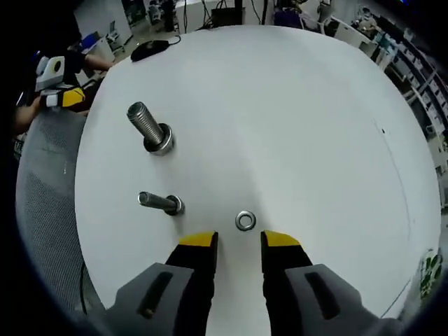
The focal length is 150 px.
Question: Need depth of the washer at (245, 221) from the camera.
Answer: Somewhere near 5 in.

Question: How far does the big threaded stud at (148, 127) lie from the point of view of this shot?
Answer: I'd estimate 4 in.

Question: Please estimate how far the spot at pixel (330, 218) lies from the spot at pixel (187, 241).
Answer: It's about 6 in.

Question: Quick one: the white worktop at (294, 126) nearer the lens than the spot at pixel (340, 211)? (yes/no)
Answer: No

Question: How much distance separates the camera from the spot at pixel (209, 89)?
Answer: About 7 in from the camera.

Question: What is the distance between the camera and the spot at pixel (330, 218)?
Answer: Its depth is about 5 in.

